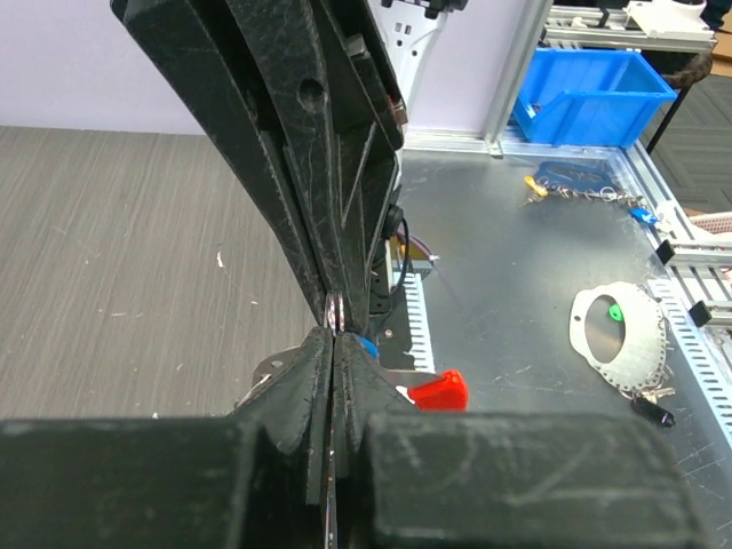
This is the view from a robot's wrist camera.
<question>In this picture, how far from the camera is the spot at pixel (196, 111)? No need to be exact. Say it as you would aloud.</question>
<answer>fifteen centimetres</answer>
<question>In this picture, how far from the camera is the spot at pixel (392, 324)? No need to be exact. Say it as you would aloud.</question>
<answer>sixty-four centimetres</answer>
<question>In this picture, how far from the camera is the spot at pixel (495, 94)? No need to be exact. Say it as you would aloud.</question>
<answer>eighty-six centimetres</answer>
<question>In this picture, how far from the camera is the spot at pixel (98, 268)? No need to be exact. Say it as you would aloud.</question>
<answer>sixty-five centimetres</answer>
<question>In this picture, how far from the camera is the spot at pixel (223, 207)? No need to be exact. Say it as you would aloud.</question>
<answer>seventy-four centimetres</answer>
